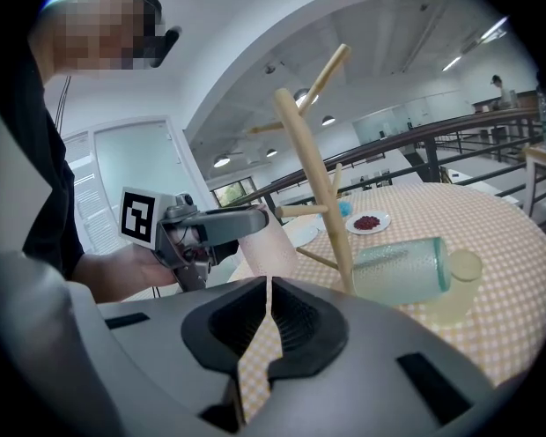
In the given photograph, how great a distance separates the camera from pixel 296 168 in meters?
6.87

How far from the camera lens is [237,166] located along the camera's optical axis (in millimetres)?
5418

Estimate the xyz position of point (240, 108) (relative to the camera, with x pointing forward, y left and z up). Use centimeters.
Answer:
(320.0, 95.3, 326.7)

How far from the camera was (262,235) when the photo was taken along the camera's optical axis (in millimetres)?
177

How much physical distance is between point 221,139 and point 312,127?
13.755ft

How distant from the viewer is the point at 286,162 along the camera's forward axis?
6.99m

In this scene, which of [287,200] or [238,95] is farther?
[287,200]

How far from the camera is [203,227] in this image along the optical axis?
13.6 cm

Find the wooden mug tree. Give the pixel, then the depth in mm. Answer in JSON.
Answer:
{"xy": [315, 180], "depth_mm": 123}

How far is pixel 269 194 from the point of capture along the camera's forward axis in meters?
1.28

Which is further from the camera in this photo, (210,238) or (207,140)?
(207,140)

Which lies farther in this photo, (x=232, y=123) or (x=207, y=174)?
(x=207, y=174)

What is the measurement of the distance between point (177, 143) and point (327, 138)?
627.3 cm

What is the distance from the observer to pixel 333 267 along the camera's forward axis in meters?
0.17

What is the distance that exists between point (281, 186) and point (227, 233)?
3.529ft

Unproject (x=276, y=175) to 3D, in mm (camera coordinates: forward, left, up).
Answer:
(7607, -237, 2526)

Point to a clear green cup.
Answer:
(402,272)

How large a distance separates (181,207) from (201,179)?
159.5cm

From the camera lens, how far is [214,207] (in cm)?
157.9
